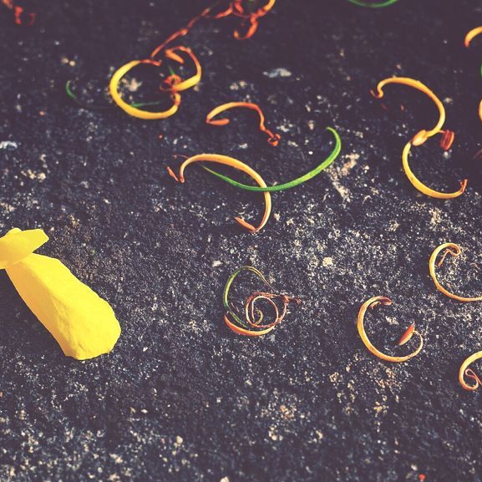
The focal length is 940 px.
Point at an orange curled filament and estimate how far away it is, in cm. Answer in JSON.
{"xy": [236, 167], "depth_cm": 18.4}
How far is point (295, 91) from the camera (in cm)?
19.2
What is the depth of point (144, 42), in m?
0.199
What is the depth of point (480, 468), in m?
0.161
